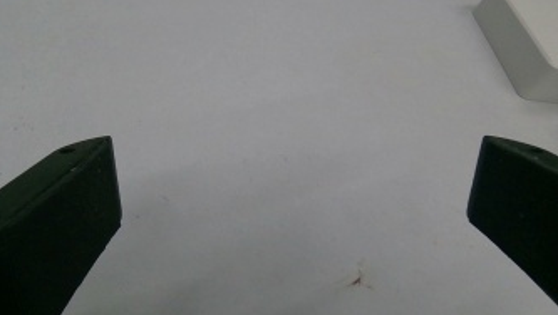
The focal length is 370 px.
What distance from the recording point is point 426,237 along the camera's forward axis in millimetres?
152

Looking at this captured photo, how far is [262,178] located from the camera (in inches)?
5.96

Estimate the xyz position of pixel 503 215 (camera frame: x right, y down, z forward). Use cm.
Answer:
(5.3, 1.4, 8.7)

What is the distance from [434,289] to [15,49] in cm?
20.8

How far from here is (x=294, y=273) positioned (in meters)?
0.133

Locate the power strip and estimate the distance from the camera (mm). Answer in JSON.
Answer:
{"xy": [552, 46], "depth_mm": 205}

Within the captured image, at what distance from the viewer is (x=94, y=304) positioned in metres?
0.115

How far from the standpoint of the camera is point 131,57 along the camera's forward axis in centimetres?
17.3

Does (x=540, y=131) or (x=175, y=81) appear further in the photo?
(x=540, y=131)

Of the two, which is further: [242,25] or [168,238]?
[242,25]

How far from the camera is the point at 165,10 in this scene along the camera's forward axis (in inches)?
7.71

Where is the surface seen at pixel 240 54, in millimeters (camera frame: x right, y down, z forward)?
(-20, -54, 188)

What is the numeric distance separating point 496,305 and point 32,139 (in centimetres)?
19.1

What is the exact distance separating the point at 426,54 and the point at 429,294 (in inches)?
5.65

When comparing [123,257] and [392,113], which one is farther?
[392,113]

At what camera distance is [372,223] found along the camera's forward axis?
150 mm

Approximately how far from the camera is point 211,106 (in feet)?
0.547

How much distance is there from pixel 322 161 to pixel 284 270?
52 mm
